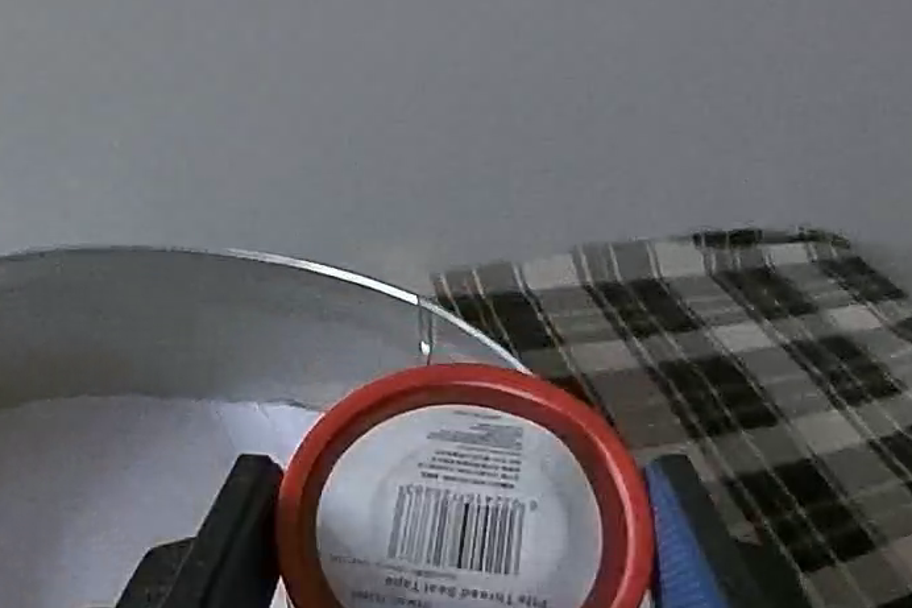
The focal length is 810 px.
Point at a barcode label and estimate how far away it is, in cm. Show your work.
Location: (436, 530)
Endpoints: (393, 522), (522, 538)
Apparent size = √((522 − 393)² + (538 − 522)²) = 130 px
Actual size ≈ 1.7 cm
Depth = focal length × actual size / apparent size = 810 × 1.7 / 130 = 10.6 cm
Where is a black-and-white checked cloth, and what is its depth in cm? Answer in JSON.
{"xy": [906, 476], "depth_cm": 25.1}
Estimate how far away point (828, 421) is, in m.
0.281
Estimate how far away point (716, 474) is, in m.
0.257
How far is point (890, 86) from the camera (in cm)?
39.6
